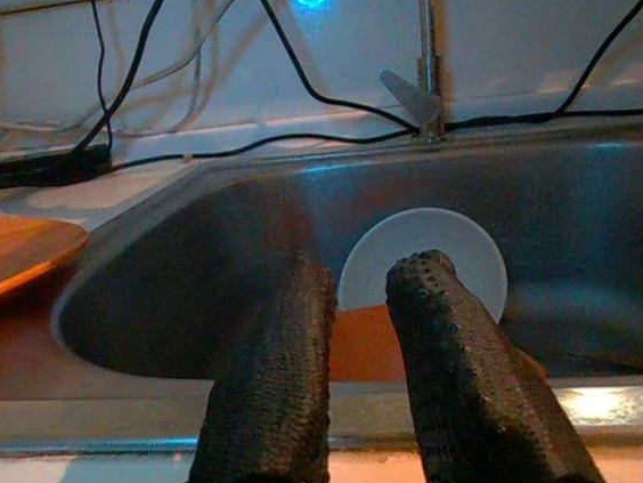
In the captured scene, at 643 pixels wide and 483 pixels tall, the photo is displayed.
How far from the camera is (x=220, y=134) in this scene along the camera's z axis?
0.589m

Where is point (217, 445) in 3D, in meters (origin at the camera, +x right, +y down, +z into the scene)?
(-0.014, 0.027, 0.059)

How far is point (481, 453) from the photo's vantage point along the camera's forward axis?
0.194 feet

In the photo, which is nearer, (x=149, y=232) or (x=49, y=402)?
(x=49, y=402)

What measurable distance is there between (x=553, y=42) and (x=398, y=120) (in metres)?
0.192

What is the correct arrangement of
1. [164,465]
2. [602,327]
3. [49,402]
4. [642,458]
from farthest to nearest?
[602,327] → [49,402] → [164,465] → [642,458]

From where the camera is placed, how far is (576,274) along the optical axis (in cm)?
47.3

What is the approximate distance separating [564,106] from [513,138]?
0.099 metres

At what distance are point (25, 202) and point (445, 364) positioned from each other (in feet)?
1.752

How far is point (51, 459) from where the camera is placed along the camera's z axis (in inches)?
6.20

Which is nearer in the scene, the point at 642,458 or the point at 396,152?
the point at 642,458

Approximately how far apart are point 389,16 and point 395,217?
0.229m

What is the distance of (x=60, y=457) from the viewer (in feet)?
0.517

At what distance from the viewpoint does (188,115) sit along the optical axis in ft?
1.930

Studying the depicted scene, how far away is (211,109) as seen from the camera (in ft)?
1.910

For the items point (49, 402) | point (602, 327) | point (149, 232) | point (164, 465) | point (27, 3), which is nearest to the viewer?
point (164, 465)

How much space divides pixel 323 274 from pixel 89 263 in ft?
0.855

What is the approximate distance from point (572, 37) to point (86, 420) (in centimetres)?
57.6

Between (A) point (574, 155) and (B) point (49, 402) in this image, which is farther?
(A) point (574, 155)

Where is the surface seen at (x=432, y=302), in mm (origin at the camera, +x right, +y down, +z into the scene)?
(20, 11, 80)

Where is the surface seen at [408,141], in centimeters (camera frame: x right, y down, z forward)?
(10.2, -11.7, 52.9)

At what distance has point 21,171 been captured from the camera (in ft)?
1.846

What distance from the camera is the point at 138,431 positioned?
159 millimetres
